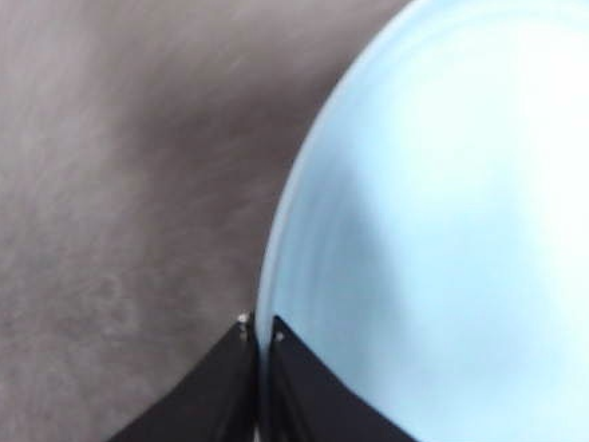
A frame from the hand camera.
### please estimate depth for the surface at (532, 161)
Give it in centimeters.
18.4 cm.

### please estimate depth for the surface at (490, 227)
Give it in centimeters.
17.9 cm.

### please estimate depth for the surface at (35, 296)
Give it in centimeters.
21.9 cm.

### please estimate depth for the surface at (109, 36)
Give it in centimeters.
25.0 cm.

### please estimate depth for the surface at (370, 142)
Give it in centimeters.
16.1 cm.

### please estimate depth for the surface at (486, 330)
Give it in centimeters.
17.8 cm.

